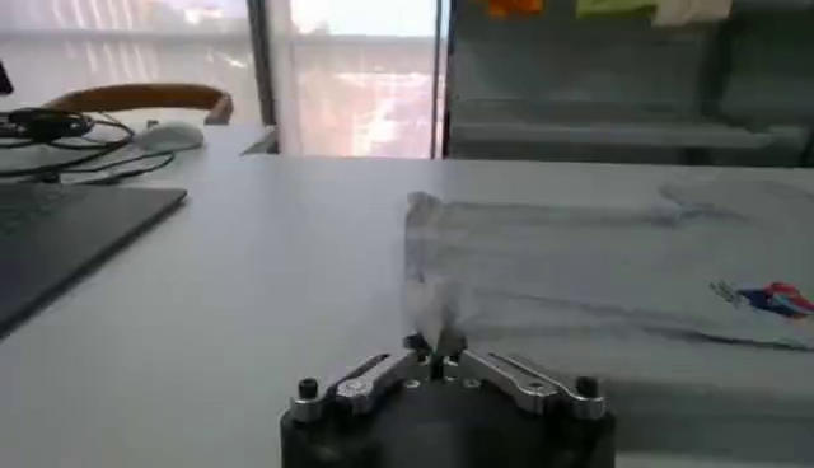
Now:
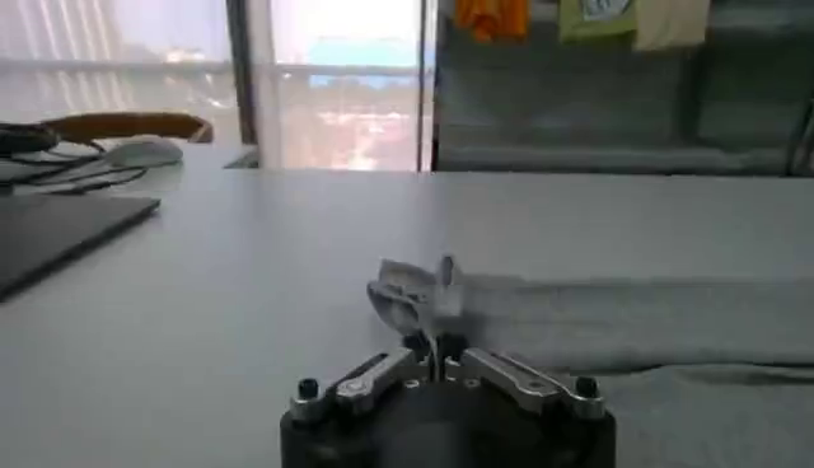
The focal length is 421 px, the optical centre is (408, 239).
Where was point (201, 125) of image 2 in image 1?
[222, 97]
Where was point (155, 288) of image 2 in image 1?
[185, 279]
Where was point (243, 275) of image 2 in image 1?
[258, 268]
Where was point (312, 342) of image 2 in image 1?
[312, 332]
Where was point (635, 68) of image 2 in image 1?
[658, 39]
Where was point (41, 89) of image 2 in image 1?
[69, 59]
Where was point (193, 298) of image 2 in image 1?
[217, 289]
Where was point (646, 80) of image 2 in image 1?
[670, 53]
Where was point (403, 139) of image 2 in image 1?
[419, 111]
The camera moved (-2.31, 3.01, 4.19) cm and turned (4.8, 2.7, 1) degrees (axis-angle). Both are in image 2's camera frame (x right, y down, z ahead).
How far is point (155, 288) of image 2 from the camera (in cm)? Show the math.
Match in image 1: (185, 279)
Lens distortion: small
With the camera's turn undone = (185, 279) rotated by (-4.8, -2.7, -1) degrees = (157, 321)
Parallax in y = 321 − 288 = 33 px
Pixels from centre = 321 − 239 = 82 px
Depth = (focal length × move down − pixels from centre × move ahead) ÷ parallax = (421 × 3.01 − 82 × 4.19) ÷ 33 = (1267.21 − 343.58) ÷ 33 = 923.63 ÷ 33 = 28.0 cm
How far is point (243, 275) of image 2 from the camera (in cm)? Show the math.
Match in image 1: (258, 268)
Lens distortion: small
With the camera's turn undone = (258, 268) rotated by (-4.8, -2.7, -1) degrees = (235, 307)
Parallax in y = 307 − 275 = 32 px
Pixels from centre = 307 − 239 = 68 px
Depth = (focal length × move down − pixels from centre × move ahead) ÷ parallax = (421 × 3.01 − 68 × 4.19) ÷ 32 = (1267.21 − 284.92) ÷ 32 = 982.29 ÷ 32 = 30.7 cm
